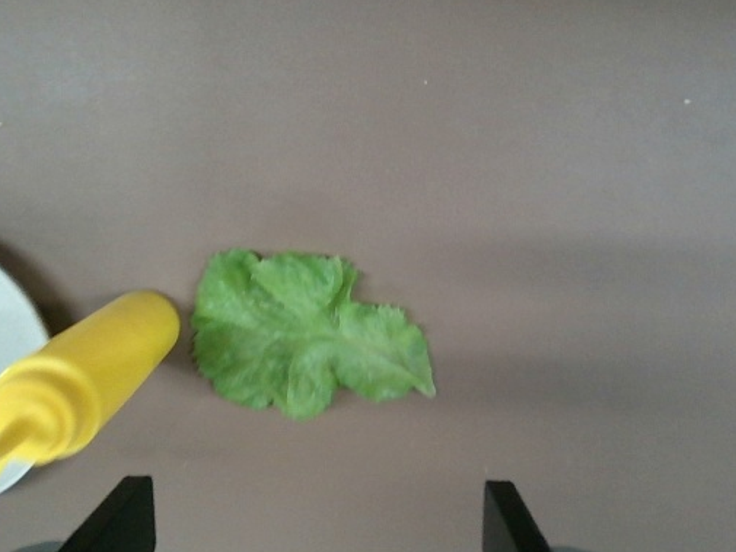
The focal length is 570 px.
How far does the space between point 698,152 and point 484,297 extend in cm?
16.5

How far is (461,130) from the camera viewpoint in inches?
14.04

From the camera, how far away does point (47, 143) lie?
1.158 ft

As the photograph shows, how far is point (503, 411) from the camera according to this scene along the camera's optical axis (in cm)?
39.4

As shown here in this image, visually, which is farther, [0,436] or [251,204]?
[251,204]

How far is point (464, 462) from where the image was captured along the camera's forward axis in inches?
15.76

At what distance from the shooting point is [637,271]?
0.377 meters

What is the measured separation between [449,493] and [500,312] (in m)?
0.138

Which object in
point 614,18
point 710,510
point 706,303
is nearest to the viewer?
point 614,18

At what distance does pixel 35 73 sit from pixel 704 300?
45.8cm

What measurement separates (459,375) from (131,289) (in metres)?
0.228

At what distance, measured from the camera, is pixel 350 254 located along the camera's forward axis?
369 millimetres

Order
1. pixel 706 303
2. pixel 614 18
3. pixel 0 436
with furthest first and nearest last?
1. pixel 706 303
2. pixel 614 18
3. pixel 0 436

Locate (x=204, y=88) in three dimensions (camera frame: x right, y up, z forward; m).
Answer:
(-0.101, 0.116, 0.348)

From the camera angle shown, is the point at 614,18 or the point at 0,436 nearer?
the point at 0,436

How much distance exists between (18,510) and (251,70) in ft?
1.174

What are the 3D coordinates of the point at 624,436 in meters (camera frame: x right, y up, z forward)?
(0.183, -0.115, 0.400)

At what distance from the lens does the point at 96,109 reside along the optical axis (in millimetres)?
350

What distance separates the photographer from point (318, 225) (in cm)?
36.5

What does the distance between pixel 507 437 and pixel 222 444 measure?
0.664 feet

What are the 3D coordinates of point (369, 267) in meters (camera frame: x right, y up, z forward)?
(0.001, 0.006, 0.371)

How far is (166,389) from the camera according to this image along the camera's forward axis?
0.386 metres

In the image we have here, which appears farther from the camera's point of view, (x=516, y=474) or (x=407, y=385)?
(x=516, y=474)
